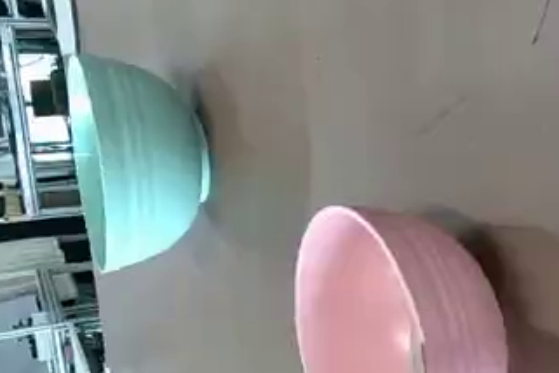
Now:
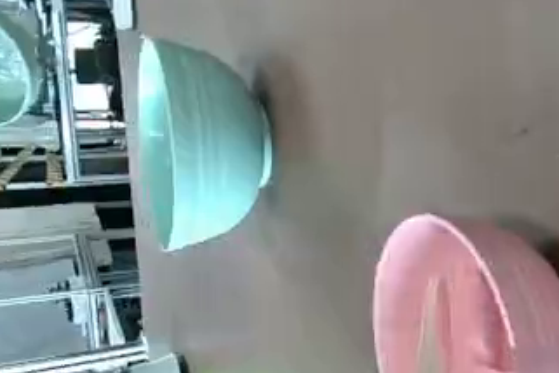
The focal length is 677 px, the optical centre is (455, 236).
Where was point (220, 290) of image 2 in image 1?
[172, 313]
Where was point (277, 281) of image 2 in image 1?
[223, 298]
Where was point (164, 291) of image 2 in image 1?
[121, 320]
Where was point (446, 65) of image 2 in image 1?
[363, 57]
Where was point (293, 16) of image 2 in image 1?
[221, 23]
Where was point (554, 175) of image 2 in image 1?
[470, 160]
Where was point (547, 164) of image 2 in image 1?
[463, 150]
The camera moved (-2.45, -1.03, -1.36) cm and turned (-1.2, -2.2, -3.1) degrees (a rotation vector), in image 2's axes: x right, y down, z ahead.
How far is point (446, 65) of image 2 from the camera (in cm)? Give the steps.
In image 1: (363, 57)
Lens distortion: small
With the camera's turn undone = (363, 57) rotated by (1.2, 2.2, 3.1) degrees = (399, 39)
Parallax in x = 399 - 446 = -47 px
Pixels from centre = 399 - 455 = -56 px
Depth = (focal length * move right - pixels from centre * move ahead) / parallax = (677 * (-2.45) - (-56) * (-1.36)) / (-47) = (-1658.65 - 76.16) / (-47) = -1734.81 / (-47) = 36.9 cm
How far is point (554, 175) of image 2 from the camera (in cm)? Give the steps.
In image 1: (470, 160)
Lens distortion: small
With the camera's turn undone = (470, 160) rotated by (1.2, 2.2, 3.1) degrees = (501, 147)
Parallax in x = 501 - 554 = -53 px
Pixels from centre = 501 - 455 = 46 px
Depth = (focal length * move right - pixels from centre * move ahead) / parallax = (677 * (-2.45) - 46 * (-1.36)) / (-53) = (-1658.65 - (-62.56)) / (-53) = -1596.09 / (-53) = 30.1 cm
